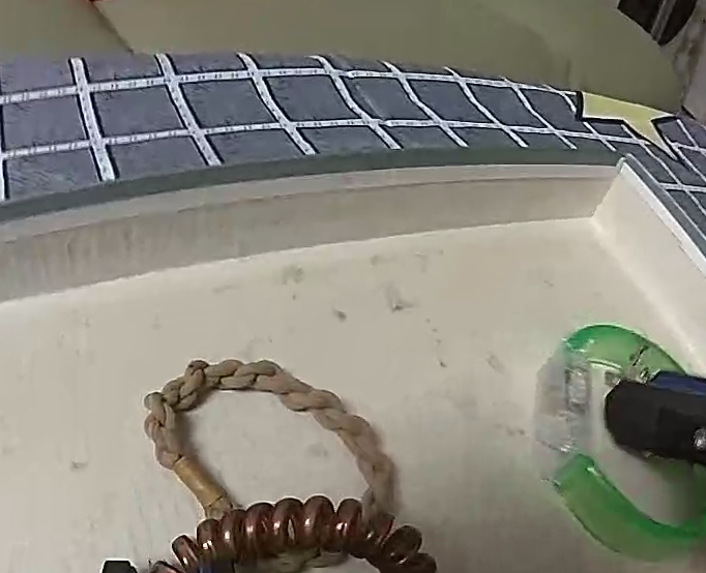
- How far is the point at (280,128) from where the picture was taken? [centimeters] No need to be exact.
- roughly 26 cm
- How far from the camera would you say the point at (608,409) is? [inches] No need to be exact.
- roughly 7 in
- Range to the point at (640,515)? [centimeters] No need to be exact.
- roughly 15 cm
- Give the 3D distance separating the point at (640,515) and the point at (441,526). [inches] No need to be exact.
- roughly 2 in
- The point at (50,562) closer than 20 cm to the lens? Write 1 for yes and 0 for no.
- 1
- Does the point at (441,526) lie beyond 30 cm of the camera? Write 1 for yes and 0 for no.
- 0
